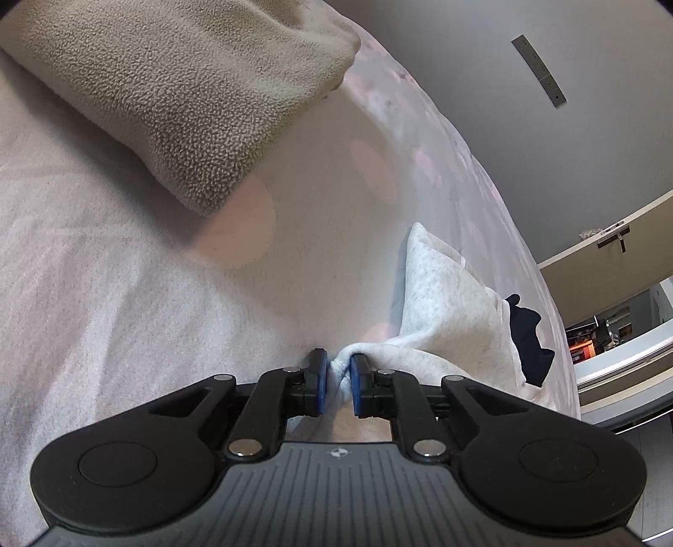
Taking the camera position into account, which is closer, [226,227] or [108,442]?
[108,442]

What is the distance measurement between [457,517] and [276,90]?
6.56 inches

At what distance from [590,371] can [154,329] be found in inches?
137.83

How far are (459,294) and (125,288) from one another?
0.689ft

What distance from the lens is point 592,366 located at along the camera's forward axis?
7.523 ft

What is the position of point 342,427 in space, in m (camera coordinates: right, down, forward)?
(0.003, 0.070, 0.140)

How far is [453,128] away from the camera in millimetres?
799

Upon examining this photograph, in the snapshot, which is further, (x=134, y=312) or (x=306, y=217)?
(x=306, y=217)

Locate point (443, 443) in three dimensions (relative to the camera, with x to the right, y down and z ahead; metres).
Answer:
(0.024, 0.036, 0.061)

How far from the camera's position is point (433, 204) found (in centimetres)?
36.4

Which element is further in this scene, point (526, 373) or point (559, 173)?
point (559, 173)

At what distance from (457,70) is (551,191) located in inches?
33.18

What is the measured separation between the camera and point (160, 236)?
0.122 metres

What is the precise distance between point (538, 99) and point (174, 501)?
1.837 m

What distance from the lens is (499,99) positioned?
125.1 cm

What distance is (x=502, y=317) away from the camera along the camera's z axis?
13.79 inches

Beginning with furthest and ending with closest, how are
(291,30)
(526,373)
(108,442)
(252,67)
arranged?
(526,373) > (291,30) > (252,67) > (108,442)

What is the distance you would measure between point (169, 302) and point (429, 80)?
165.7 centimetres

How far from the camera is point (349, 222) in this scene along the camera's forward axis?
0.222 metres

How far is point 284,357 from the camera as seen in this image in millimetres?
144

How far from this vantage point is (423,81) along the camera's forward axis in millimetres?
1317

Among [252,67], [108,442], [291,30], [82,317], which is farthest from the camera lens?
[291,30]

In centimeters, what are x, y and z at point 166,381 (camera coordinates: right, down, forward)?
(-6.5, 3.8, 10.3)
